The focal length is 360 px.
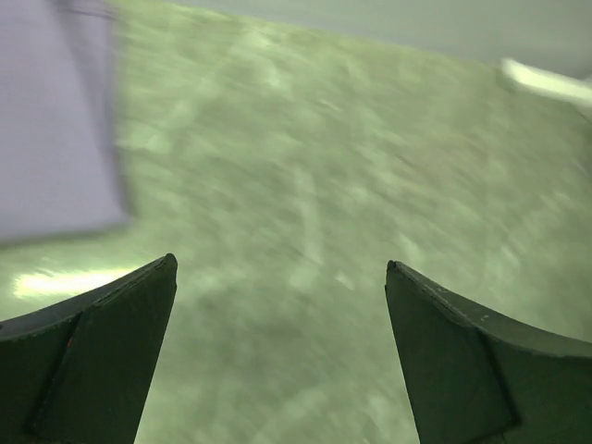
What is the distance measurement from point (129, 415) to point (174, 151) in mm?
275

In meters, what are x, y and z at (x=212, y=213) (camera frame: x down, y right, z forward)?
(-0.011, -0.078, 0.344)

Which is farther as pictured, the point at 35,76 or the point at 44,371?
the point at 35,76

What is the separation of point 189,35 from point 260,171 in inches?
6.28

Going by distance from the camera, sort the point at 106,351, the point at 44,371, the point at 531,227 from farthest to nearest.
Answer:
the point at 531,227 → the point at 106,351 → the point at 44,371

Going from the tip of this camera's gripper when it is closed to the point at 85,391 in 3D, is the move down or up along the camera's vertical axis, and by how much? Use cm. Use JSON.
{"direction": "down", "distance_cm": 2.3}

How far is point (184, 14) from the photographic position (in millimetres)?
373

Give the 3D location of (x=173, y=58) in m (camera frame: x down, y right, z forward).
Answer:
(-0.166, -0.122, 0.360)

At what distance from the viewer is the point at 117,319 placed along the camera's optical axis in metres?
0.10

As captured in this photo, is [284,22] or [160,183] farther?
[284,22]

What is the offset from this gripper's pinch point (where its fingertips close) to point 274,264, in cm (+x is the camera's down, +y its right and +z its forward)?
(2.1, -1.4, 20.6)

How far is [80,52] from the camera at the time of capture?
33.2 centimetres

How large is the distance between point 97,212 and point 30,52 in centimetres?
13.9

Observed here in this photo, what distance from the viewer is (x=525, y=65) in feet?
1.73

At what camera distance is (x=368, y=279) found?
0.39 metres

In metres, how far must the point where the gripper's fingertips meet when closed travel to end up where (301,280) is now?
0.21

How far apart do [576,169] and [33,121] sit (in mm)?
675

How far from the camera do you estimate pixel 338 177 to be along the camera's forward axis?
397 millimetres

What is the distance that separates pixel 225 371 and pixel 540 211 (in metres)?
0.46

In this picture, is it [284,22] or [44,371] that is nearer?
[44,371]

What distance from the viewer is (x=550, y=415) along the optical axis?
57mm

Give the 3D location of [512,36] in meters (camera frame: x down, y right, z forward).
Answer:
(-0.248, 0.288, 0.472)

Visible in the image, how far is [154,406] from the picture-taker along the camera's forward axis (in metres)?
0.30

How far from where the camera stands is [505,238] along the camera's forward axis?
18.19 inches

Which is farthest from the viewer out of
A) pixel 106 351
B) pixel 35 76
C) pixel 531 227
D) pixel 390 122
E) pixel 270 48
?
pixel 531 227

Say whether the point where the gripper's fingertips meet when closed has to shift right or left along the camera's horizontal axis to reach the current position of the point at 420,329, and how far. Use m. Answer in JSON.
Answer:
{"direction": "right", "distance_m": 0.044}

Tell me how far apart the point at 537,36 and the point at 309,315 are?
475 mm
